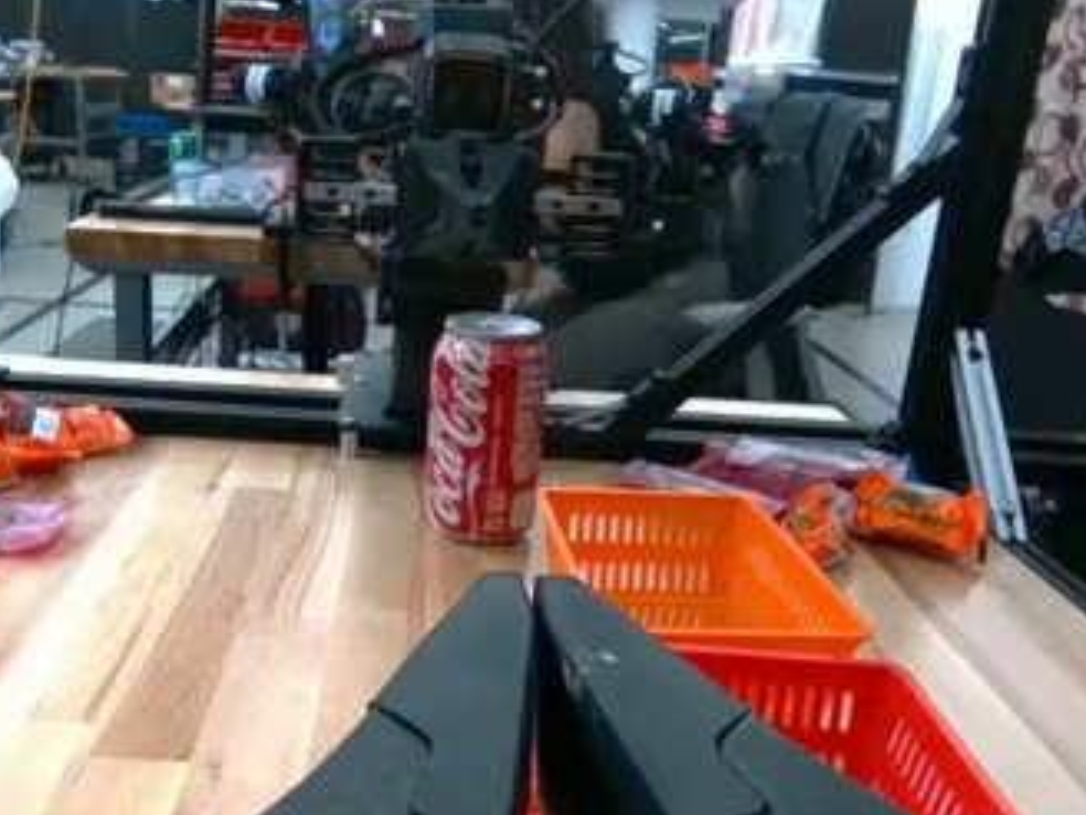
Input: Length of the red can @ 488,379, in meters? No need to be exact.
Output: Estimated 0.13 m.
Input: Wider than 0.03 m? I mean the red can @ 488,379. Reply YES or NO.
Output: YES
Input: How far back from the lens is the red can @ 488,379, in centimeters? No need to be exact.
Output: The camera is 58 cm from the red can @ 488,379.
